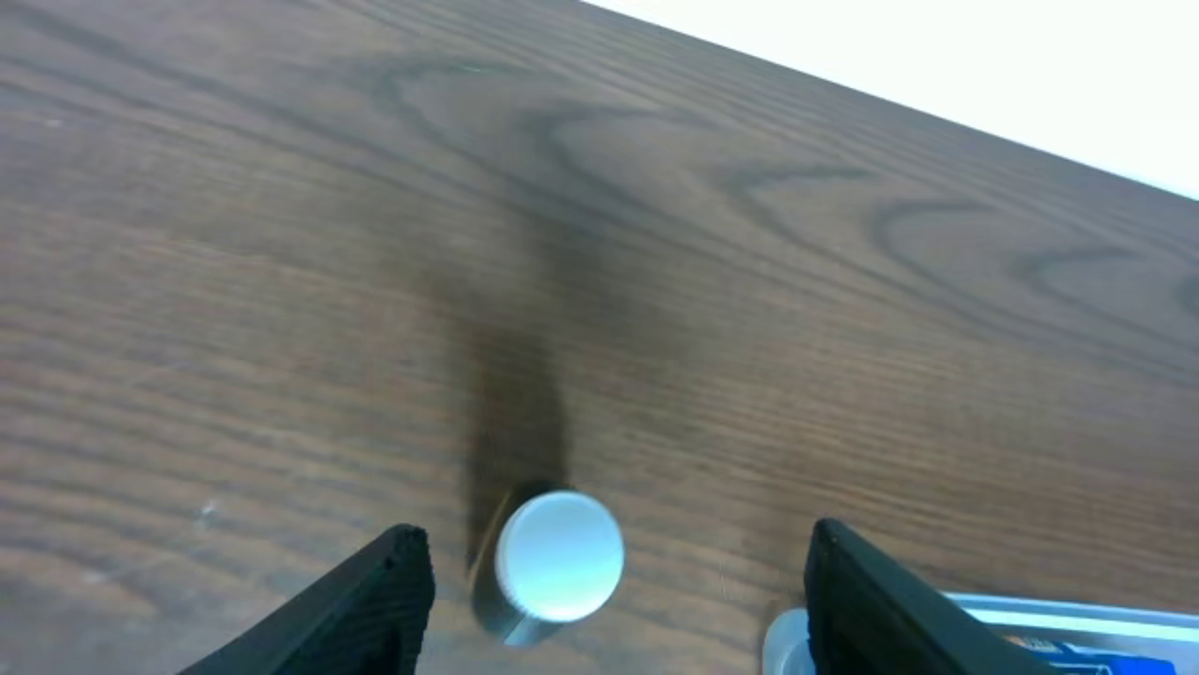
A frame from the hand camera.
- How wide is the white cap at column 559, row 550, for grasping purposes?
(A) 12.8 cm
(B) 4.9 cm
(C) 7.9 cm
(D) 3.0 cm
- D
- Say the depth of the white cap at column 559, row 550.
(A) 14.5 cm
(B) 8.3 cm
- A
